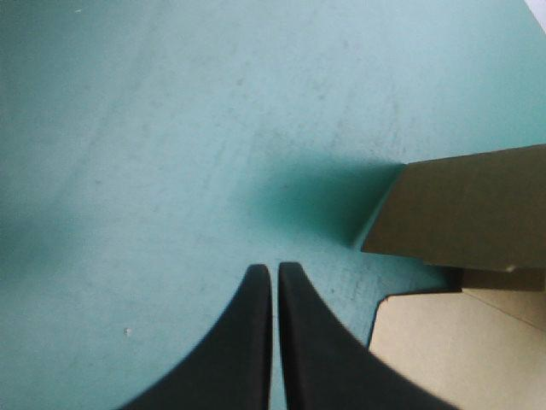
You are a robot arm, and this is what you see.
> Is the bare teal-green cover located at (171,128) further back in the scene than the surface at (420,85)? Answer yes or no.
No.
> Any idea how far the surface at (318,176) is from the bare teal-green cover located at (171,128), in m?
The distance separating the surface at (318,176) and the bare teal-green cover located at (171,128) is roughly 0.12 m.
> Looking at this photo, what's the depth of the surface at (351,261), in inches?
Seen from the camera, the surface at (351,261) lies at a depth of 14 in.
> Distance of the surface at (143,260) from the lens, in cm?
The z-distance from the camera to the surface at (143,260) is 25 cm.
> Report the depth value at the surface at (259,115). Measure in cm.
The surface at (259,115) has a depth from the camera of 30 cm.
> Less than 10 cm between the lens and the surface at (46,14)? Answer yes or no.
No.
